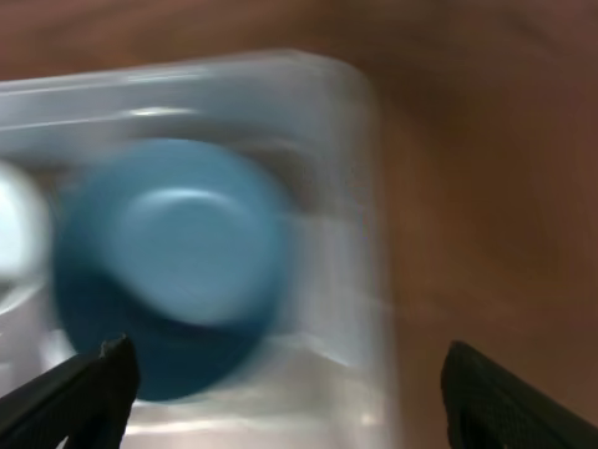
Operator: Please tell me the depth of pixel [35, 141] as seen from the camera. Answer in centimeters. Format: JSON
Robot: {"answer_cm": 34.2}
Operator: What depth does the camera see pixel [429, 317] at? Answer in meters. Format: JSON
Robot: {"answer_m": 0.356}
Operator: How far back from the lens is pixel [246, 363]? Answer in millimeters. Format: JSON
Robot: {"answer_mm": 259}
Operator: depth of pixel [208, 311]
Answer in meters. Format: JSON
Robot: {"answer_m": 0.319}
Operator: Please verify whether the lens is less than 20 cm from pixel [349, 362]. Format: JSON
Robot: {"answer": false}
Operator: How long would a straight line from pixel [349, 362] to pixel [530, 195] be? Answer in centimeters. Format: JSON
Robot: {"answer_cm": 21.5}
